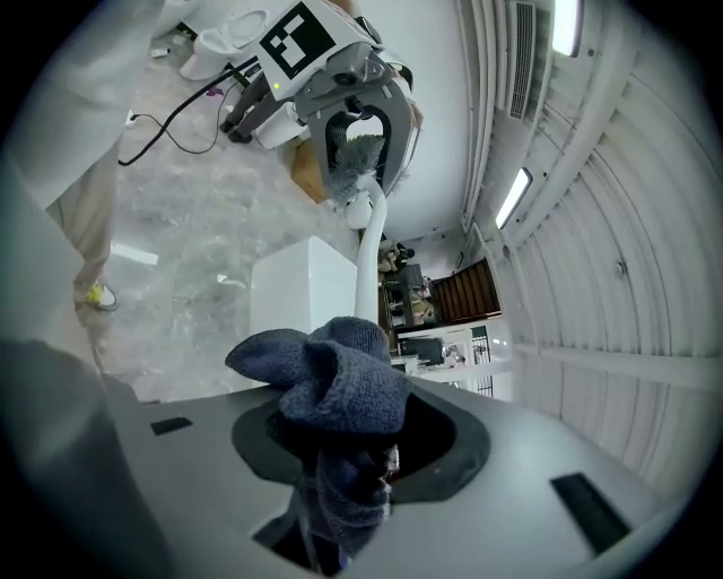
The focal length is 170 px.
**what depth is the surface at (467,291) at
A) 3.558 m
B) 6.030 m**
A

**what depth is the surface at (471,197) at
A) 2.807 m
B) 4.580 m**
A

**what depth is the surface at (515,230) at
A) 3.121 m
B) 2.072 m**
B

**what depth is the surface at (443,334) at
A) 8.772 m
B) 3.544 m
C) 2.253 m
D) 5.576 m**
B

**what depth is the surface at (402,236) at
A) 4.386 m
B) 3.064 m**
A

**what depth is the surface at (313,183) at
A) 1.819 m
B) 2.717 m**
A

